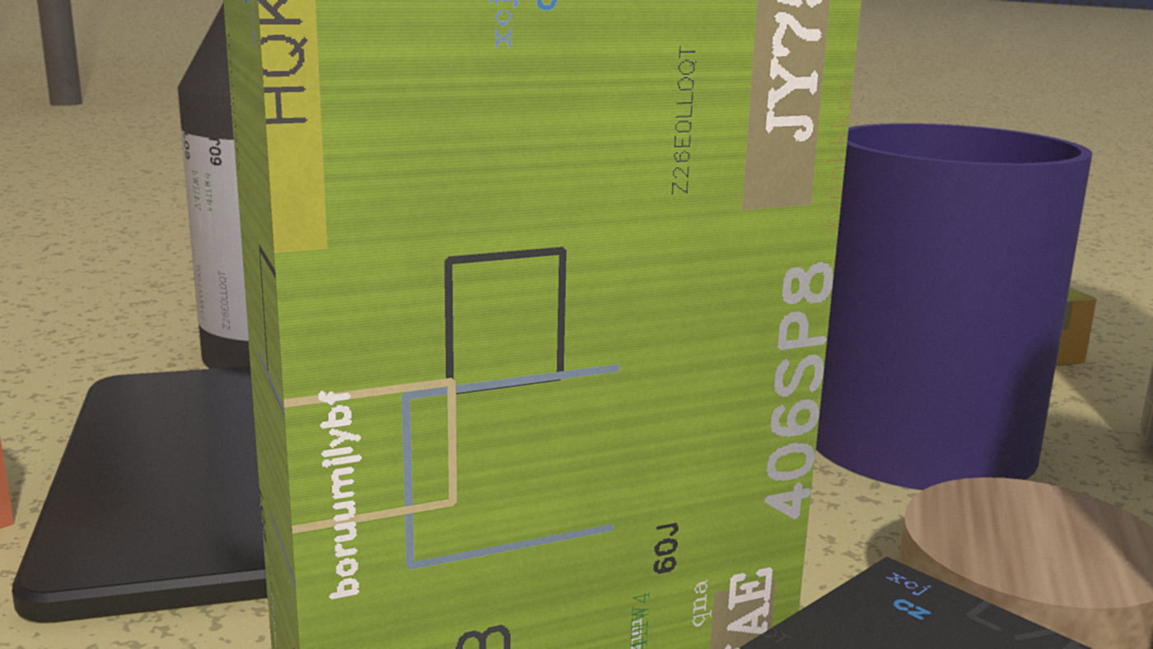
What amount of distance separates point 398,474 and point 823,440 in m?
0.21

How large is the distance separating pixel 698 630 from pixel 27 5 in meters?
2.54

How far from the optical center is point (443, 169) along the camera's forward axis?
159 millimetres

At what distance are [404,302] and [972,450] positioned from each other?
0.23 m

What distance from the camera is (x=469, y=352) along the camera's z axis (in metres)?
0.17

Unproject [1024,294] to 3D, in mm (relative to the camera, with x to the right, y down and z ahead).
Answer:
(127, -9, 319)

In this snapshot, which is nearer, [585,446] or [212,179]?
[585,446]

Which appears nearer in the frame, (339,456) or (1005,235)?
(339,456)

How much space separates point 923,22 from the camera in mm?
2534

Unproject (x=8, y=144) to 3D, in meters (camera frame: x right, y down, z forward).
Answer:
(-0.424, -0.134, 0.839)

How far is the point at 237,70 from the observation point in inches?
6.69

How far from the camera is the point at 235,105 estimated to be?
176 millimetres

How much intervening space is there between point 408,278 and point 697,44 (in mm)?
56

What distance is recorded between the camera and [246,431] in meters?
0.35

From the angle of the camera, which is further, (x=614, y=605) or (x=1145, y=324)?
(x=1145, y=324)

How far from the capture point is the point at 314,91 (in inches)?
5.86

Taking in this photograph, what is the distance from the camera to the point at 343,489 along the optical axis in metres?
0.17
